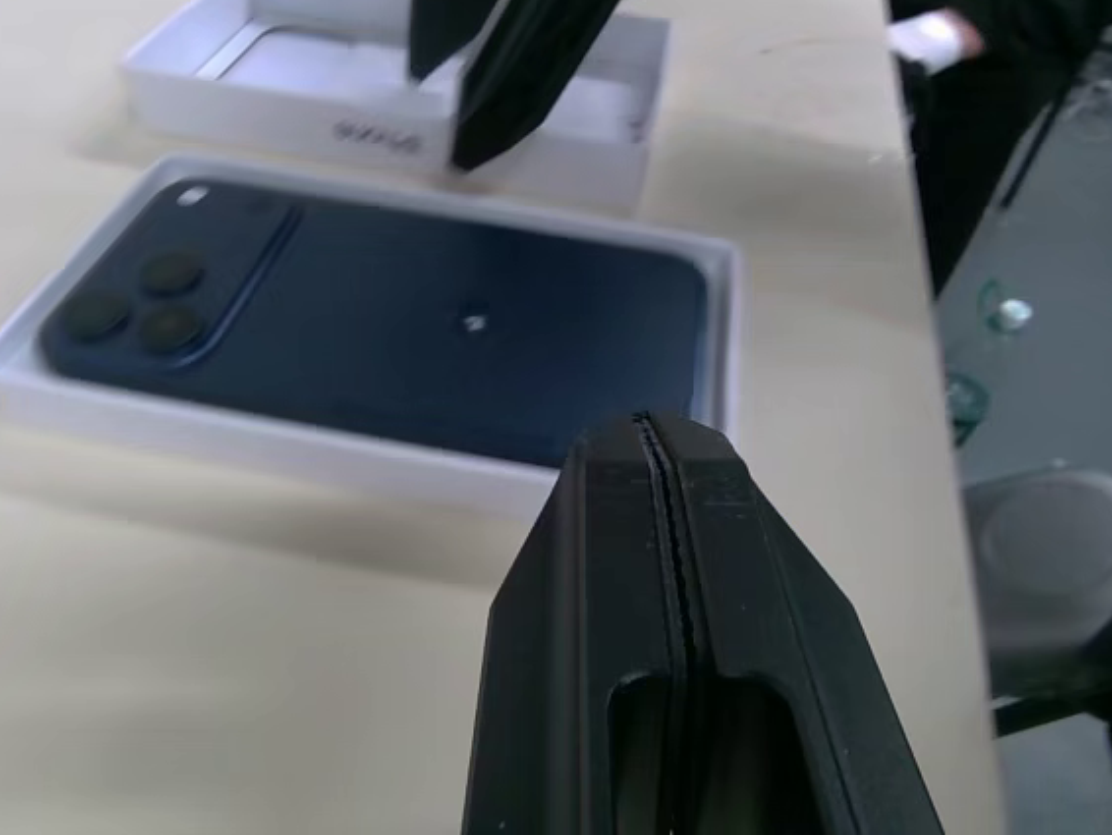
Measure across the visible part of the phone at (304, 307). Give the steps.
True size ~ 14.9 cm
Edges: (90, 270), (700, 376)
Size in the image = sqrt((700 - 90)**2 + (376 - 270)**2) = 619 px
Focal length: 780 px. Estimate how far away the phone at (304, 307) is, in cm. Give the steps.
Distance from the camera = focal length * true size / size in the image = 780 * 14.9 / 619 = 18.8 cm
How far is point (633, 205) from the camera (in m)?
0.254
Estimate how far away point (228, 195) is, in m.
0.208
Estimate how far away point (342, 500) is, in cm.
17.3
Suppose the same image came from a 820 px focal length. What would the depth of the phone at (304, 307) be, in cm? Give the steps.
Distance from the camera = focal length * true size / size in the image = 820 * 14.9 / 619 = 19.7 cm
